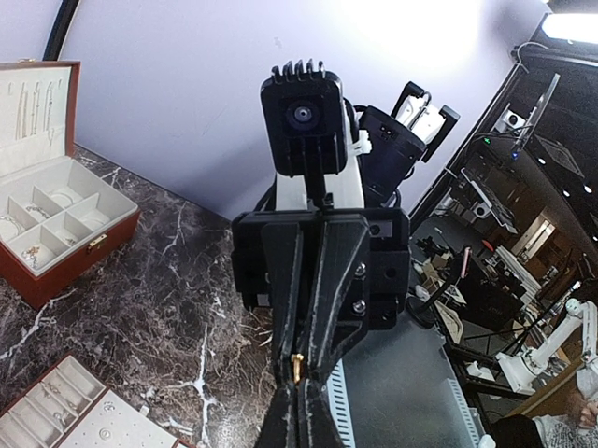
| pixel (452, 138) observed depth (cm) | 69.5 |
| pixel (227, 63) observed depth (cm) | 62.2 |
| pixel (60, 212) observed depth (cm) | 39.2 |
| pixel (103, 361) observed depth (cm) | 30.9 |
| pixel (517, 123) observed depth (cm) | 61.8 |
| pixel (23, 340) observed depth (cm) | 25.9 |
